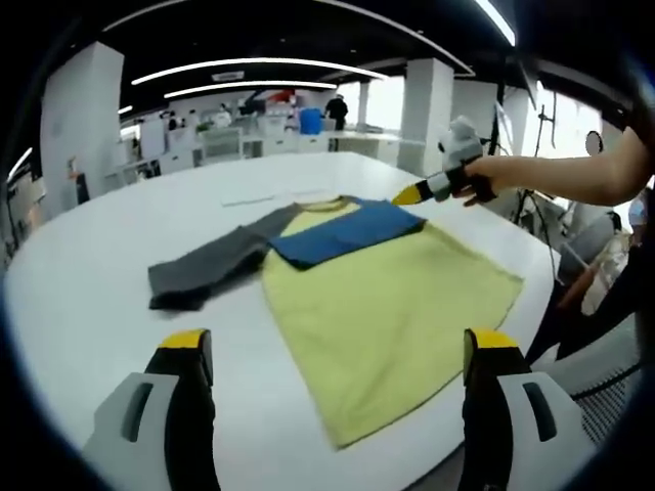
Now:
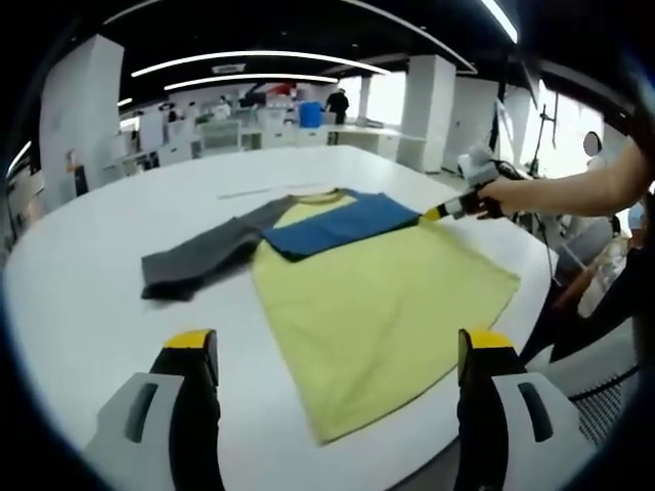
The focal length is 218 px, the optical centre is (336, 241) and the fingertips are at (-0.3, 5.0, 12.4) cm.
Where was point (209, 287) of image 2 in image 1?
[218, 296]
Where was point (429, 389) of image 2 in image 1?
[438, 392]
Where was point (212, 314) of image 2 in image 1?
[222, 323]
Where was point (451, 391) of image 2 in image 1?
[459, 394]
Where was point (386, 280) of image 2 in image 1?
[394, 286]
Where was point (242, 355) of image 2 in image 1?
[253, 362]
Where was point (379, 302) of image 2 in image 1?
[388, 307]
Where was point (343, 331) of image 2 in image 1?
[354, 337]
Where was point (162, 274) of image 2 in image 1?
[169, 284]
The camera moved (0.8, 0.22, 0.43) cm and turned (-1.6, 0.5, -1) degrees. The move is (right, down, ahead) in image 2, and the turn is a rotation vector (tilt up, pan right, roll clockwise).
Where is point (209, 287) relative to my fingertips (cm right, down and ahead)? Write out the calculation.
Match in image 1: (218, 296)
Lens distortion: too large to triangulate
Depth by eye ≈ 23.8 cm
Right of the camera ≈ -16.2 cm
Down from the camera ≈ 5.8 cm
From the fingertips = (right, down, depth) - fingertips = (-16.2, 5.8, 23.8) - (-0.3, 5.0, 12.4) = (-15.9, 0.8, 11.4) cm
Between the fingers? no
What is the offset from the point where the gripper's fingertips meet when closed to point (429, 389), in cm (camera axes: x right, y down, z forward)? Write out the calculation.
Match in image 1: (438, 392)
Lens distortion: too large to triangulate
Depth by eye ≈ 15.2 cm
Right of the camera ≈ 8.5 cm
Down from the camera ≈ 13.6 cm
From the fingertips = (right, down, depth) - fingertips = (8.5, 13.6, 15.2) - (-0.3, 5.0, 12.4) = (8.8, 8.6, 2.8) cm
Between the fingers? no
